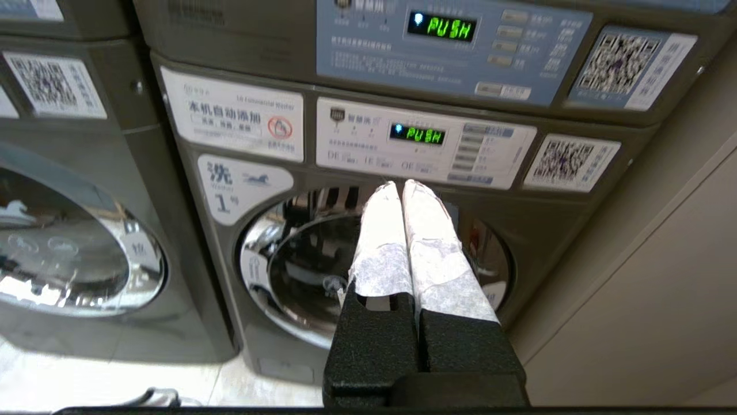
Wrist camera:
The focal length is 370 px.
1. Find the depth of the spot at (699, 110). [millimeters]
484
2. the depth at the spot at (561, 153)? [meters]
0.502
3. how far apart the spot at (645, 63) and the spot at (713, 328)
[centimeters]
64.3
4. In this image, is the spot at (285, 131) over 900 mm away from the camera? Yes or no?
No.
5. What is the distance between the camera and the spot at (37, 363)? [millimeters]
1109
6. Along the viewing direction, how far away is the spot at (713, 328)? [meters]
0.742
